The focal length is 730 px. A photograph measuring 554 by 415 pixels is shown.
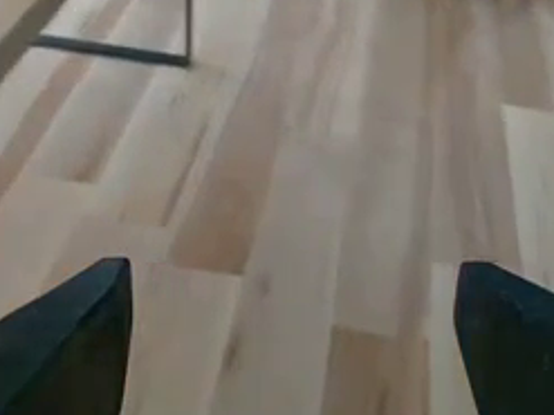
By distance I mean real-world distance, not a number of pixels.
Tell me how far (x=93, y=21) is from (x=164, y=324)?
0.880 feet

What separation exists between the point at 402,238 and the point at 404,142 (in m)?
0.079

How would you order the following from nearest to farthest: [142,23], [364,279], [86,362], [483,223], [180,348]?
1. [86,362]
2. [180,348]
3. [364,279]
4. [483,223]
5. [142,23]

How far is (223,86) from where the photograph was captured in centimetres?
46.0

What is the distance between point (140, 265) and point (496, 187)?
201 millimetres

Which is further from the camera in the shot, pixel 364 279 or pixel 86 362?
pixel 364 279

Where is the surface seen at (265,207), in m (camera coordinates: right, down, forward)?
(-0.006, 0.000, 0.386)

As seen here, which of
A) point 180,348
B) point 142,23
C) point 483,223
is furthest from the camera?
point 142,23

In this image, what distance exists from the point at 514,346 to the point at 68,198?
0.322 meters

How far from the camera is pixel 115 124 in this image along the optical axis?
42.7cm

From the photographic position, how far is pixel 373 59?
1.621ft

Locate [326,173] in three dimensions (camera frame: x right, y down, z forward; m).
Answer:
(0.027, -0.019, 0.408)

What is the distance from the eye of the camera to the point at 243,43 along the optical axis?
0.498 meters

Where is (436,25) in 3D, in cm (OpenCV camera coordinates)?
(11.6, -13.3, 53.1)

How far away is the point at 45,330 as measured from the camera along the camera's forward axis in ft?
0.258

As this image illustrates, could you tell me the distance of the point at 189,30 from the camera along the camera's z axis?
1.501 feet

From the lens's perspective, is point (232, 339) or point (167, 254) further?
point (167, 254)

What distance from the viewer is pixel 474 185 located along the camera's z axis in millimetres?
410

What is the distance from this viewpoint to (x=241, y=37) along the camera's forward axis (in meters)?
0.503

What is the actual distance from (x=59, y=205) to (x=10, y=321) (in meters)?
0.308

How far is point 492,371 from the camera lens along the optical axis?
0.097m

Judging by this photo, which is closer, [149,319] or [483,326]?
[483,326]
